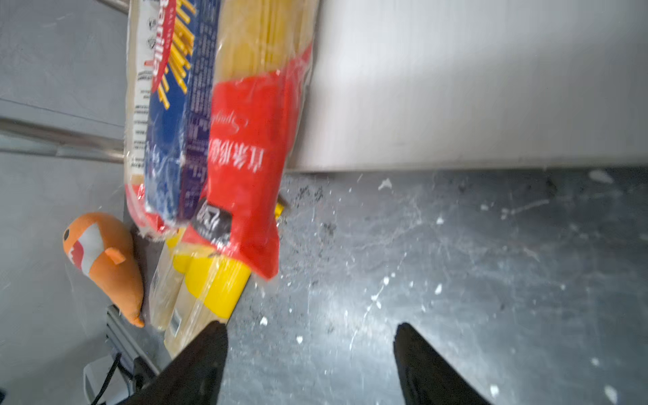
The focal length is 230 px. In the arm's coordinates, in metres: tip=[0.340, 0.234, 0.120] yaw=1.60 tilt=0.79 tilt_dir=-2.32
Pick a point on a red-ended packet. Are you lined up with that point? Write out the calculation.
Red-ended packet: pixel (255, 104)
Where the gripper would land if it went straight down: (385, 275)
Gap right in the image ≈ -0.036 m
Gap up in the image ≈ 0.101 m
Image right, in the arm's axes = (cos(yaw), sin(yaw)) = (cos(1.60), sin(1.60)) = (-0.029, 1.000)
Image up, in the arm's axes = (-sin(yaw), cos(yaw)) = (-1.000, -0.029)
Move = gap right * image right + gap up * image up = -0.036 * (-0.029, 1.000) + 0.101 * (-1.000, -0.029) = (-0.100, -0.039) m
Target = tip + move = (0.340, 0.234) + (-0.100, -0.039) = (0.240, 0.195) m
Length of the move = sqrt((-0.100)^2 + (-0.039)^2) = 0.107 m
Lined up (within 0.02 m)? 0.107 >= 0.02, so no
